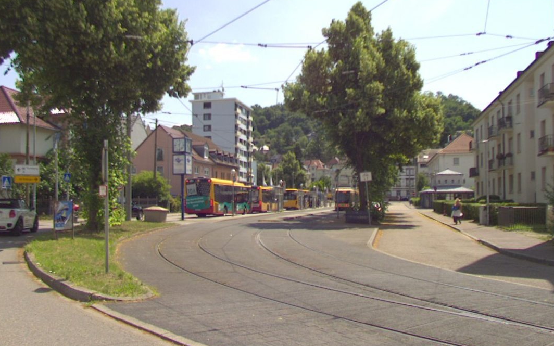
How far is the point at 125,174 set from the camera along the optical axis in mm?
24547

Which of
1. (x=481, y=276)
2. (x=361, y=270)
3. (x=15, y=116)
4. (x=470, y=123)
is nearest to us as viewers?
(x=481, y=276)

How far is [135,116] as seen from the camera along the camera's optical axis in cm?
2919

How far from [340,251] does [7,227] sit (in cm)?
1190

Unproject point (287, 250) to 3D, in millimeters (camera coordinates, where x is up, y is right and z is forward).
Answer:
(-2207, 271, 15225)

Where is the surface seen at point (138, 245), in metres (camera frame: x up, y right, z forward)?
(-2.31, -4.53, 16.71)

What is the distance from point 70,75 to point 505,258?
1579 cm

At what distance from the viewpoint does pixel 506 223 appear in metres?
25.9

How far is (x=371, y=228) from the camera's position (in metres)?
26.5

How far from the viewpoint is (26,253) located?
11.9m

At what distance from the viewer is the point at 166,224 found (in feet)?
93.7

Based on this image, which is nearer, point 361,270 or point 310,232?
point 361,270

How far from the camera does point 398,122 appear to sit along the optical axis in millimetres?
31167

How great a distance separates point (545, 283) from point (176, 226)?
22.0 metres

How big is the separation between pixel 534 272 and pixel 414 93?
23975mm

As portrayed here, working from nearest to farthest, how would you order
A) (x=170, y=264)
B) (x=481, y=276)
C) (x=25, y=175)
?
(x=481, y=276), (x=170, y=264), (x=25, y=175)

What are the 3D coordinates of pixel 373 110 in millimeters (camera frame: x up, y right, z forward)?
(3514, 5528, 30423)

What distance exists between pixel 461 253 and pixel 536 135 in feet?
85.6

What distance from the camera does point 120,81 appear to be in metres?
20.1

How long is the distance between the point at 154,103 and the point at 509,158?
30752mm

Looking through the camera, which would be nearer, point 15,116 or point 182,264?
point 182,264

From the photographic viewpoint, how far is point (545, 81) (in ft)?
109

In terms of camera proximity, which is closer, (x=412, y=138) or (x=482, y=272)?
(x=482, y=272)
